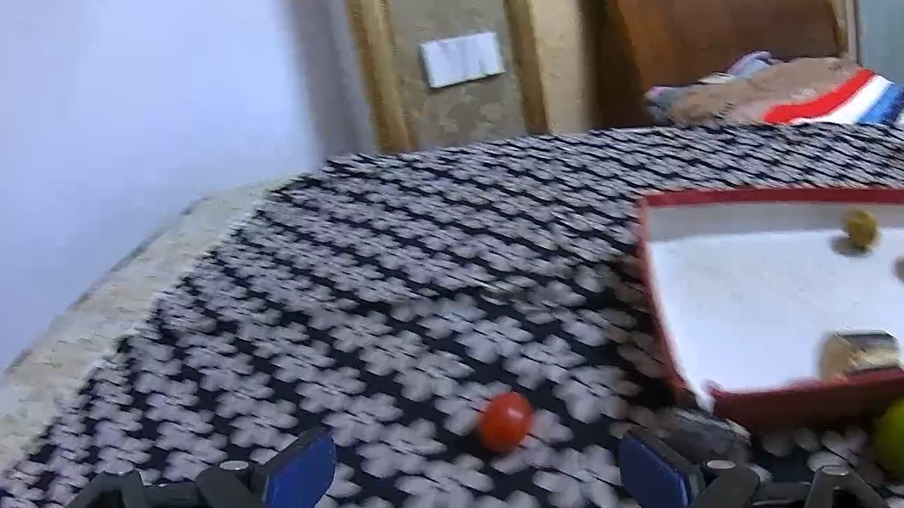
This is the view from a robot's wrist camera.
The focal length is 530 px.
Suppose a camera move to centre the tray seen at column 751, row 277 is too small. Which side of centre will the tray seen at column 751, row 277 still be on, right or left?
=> right
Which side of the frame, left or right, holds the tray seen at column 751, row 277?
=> right
